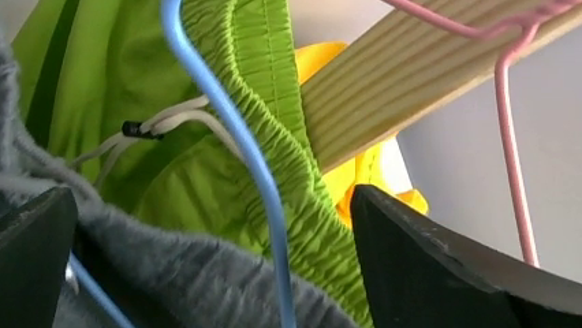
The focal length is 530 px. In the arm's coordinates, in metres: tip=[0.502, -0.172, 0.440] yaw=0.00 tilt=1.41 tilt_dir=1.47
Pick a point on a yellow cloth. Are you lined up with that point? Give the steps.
Yellow cloth: pixel (364, 168)
Where the gripper would land if it went straight down: (124, 252)
Offset right in the image ≈ 0.319 m
Offset up in the image ≈ 0.174 m
Image right, in the arm's axes = (cos(yaw), sin(yaw)) = (cos(0.00), sin(0.00)) = (1.000, 0.000)
Image up, in the arm's axes = (-sin(yaw), cos(yaw)) = (0.000, 1.000)
Move = offset right × image right + offset up × image up = 0.319 × (1.000, 0.000) + 0.174 × (0.000, 1.000) = (0.319, 0.174) m
Target = tip + move = (0.502, -0.172) + (0.319, 0.174) = (0.821, 0.002) m
Length of the move = √(0.319² + 0.174²) = 0.363 m
Lined up (within 0.02 m)? 0.363 ≥ 0.02, so no
